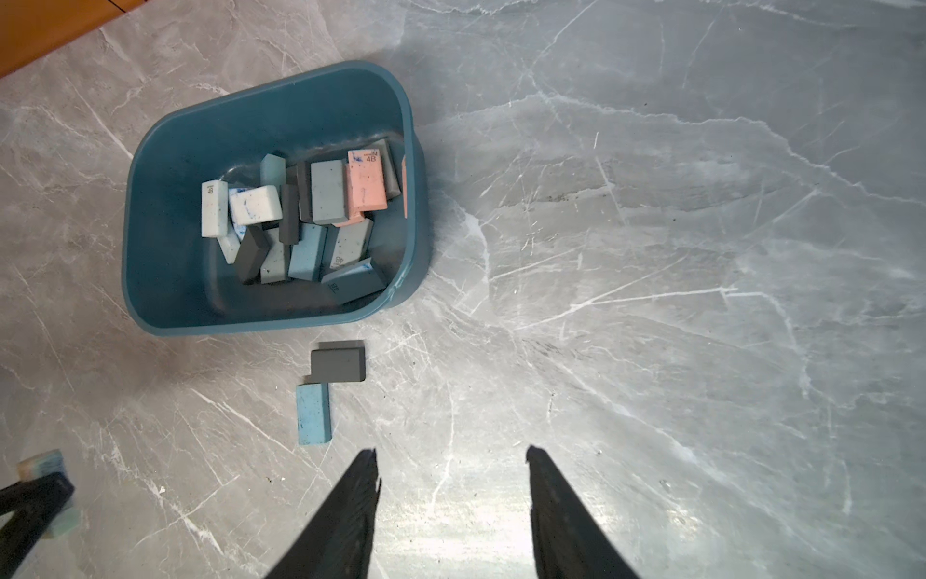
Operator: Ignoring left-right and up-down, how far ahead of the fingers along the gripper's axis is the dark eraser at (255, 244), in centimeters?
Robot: I'd say 18.9 cm.
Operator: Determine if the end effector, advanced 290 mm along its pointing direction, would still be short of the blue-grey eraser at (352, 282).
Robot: No
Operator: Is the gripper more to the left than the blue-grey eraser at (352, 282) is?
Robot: No
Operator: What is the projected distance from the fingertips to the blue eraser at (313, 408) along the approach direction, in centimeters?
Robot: It's 12.8 cm.
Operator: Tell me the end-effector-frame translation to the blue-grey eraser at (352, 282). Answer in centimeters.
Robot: Shift 8.0 cm left, 2.5 cm down and 16.3 cm forward.
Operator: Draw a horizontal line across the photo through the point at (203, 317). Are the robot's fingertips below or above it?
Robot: The robot's fingertips appear below the point at (203, 317) in the photo.
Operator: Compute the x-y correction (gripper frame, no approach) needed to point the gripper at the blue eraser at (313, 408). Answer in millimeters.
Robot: In the gripper frame, pointing the fingers straight at the blue eraser at (313, 408) calls for a shift of 114 mm left and 113 mm down.
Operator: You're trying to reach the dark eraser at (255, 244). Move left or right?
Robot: Pretty sure it's left.
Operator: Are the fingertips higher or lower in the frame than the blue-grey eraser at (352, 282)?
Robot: The fingertips are lower in the frame.
